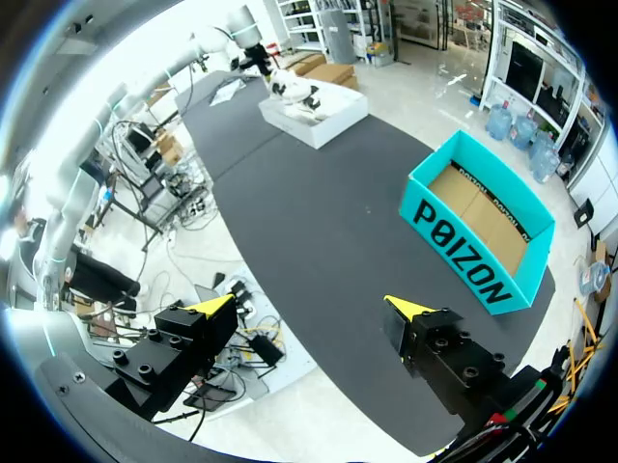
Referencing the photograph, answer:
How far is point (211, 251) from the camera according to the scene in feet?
5.117

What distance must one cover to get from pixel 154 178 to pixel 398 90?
303.7 centimetres

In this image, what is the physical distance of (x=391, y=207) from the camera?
53.3 cm

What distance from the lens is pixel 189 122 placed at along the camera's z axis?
118.2cm

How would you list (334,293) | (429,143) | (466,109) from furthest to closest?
(466,109)
(429,143)
(334,293)

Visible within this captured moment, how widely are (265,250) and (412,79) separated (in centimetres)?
321.7

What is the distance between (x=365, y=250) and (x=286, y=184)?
0.328 metres

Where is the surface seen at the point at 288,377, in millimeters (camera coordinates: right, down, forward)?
(-128, 858, 932)

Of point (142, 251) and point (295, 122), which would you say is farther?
point (142, 251)

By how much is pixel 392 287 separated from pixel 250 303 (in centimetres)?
96.1

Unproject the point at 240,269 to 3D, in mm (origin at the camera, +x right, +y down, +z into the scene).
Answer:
(-465, 281, 1290)

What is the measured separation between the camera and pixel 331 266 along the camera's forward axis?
0.504 m

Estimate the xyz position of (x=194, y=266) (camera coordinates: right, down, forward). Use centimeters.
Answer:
(-99.7, 33.8, 153.5)

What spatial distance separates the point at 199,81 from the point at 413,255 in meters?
3.026

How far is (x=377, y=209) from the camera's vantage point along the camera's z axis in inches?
21.30

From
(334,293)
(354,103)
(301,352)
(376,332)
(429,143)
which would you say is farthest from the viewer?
(429,143)

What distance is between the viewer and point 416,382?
326mm

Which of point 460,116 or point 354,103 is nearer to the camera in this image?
point 354,103

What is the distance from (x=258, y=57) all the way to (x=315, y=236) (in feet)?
2.246

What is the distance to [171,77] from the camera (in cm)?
259.5

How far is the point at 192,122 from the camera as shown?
1148 mm

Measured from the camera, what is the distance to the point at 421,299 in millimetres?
414
